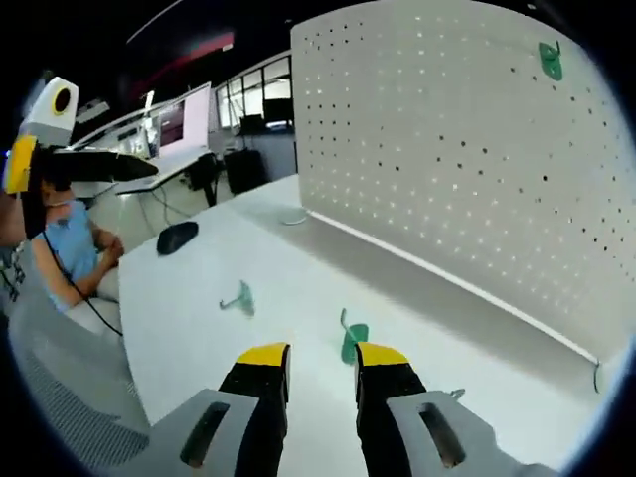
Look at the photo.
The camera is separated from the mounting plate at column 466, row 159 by 17.3 centimeters.
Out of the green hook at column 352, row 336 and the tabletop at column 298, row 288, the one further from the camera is the tabletop.
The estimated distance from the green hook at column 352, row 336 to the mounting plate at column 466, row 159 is 22.2 centimeters.
